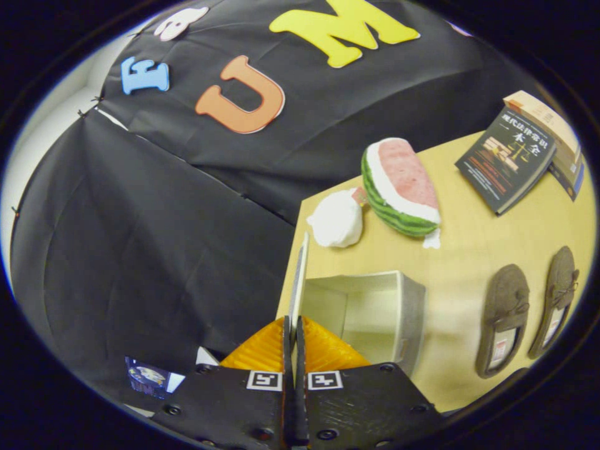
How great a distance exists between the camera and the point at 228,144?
2.364ft

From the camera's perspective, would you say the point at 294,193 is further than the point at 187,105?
Yes

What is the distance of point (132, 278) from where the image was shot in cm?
61.5

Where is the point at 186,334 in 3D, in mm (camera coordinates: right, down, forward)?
(-548, 598, 713)

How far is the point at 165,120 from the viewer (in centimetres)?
60.5

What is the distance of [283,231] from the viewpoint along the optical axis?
1091mm

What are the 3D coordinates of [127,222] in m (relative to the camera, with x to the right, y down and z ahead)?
(-0.745, -0.016, 0.631)

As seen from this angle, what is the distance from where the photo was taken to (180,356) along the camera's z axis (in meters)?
0.66

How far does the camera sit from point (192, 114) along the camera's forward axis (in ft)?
1.94

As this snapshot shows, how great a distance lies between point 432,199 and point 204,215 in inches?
34.27

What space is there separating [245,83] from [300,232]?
649 millimetres

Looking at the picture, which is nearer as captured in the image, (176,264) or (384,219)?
(384,219)

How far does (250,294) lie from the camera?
93.9 centimetres

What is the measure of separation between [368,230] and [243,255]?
642 mm

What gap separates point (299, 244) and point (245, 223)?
38.3cm

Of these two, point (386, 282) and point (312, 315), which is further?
point (312, 315)

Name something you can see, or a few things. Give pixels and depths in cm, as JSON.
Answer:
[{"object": "storage box", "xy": [375, 312], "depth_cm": 36.3}, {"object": "watermelon toy", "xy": [400, 187], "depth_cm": 35.5}]

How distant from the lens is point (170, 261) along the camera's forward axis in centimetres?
73.8
